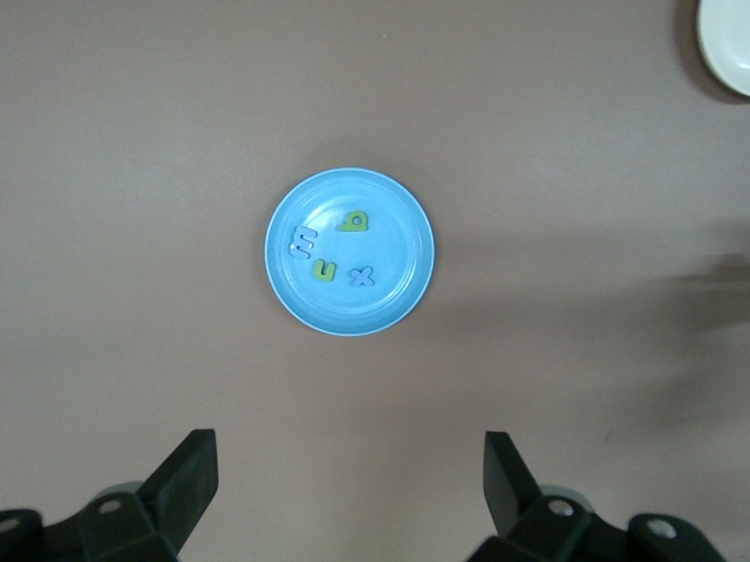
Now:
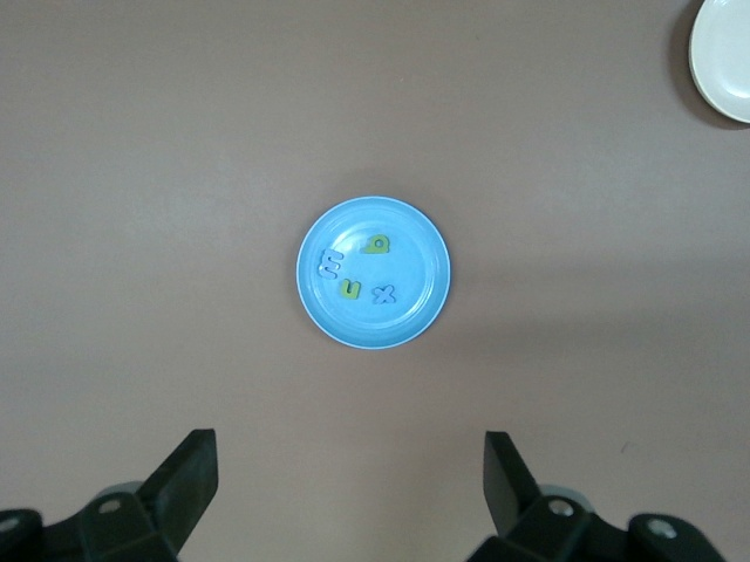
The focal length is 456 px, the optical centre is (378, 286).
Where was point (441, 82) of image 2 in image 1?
[428, 41]
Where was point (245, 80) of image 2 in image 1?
[205, 29]
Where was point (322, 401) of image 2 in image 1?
[294, 390]
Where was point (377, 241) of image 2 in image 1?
[355, 218]
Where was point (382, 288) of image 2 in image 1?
[360, 270]
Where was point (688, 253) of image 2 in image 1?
[683, 236]
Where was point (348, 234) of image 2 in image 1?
[323, 210]
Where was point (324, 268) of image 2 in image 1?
[295, 247]
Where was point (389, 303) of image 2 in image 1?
[367, 286]
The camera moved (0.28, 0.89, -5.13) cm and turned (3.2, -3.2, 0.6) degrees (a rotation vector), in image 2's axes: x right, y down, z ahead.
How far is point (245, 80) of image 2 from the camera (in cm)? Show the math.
In image 1: (205, 29)
Lens distortion: small
Corrected for the turn = (205, 29) rotated by (-3.2, 3.2, -0.6) degrees = (236, 68)
Shift in y = 68 - 80 = -12 px
Pixels from centre = 68 - 286 = -218 px
Depth = (focal length * move down - pixels from centre * move ahead) / shift = (456 * 0.89 - (-218) * (-5.13)) / (-12) = (405.84 - 1118.34) / (-12) = -712.5 / (-12) = 59.4 cm
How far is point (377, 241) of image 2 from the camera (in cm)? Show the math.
In image 1: (355, 218)
Lens distortion: small
Corrected for the turn = (355, 218) rotated by (-3.2, 3.2, -0.6) degrees = (380, 244)
Shift in x = 380 - 377 = 3 px, too small to triangulate
Depth ≈ 60.4 cm
